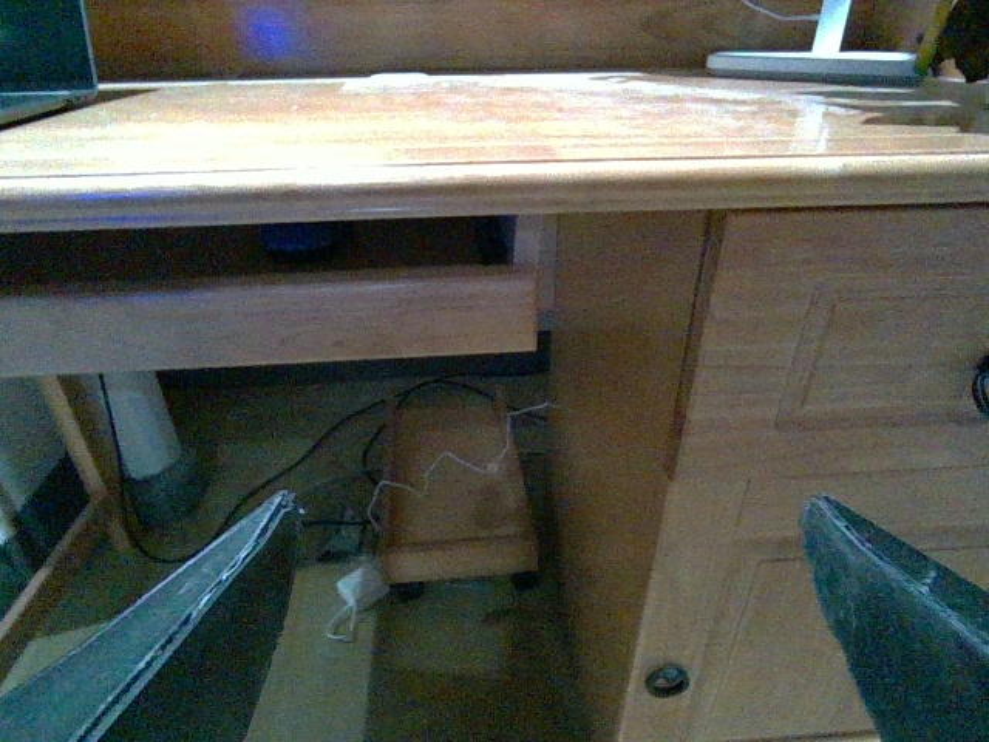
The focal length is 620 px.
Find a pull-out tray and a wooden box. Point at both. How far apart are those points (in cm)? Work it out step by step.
Pull-out tray: pixel (263, 319), depth ≈ 33.5 cm
Wooden box: pixel (456, 486), depth ≈ 110.1 cm
Gap in the image plane ≈ 23.2 cm
Depth gap = 110.1 − 33.5 = 76.6 cm
Distance = √(gap in the image plane² + depth gap²) = √(23.2² + 76.6²) = 80.0 cm
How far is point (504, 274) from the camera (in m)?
0.341
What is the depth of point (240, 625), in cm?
8.1
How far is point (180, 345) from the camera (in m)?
0.340
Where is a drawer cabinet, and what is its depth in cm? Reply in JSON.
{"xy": [819, 464], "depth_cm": 42.5}
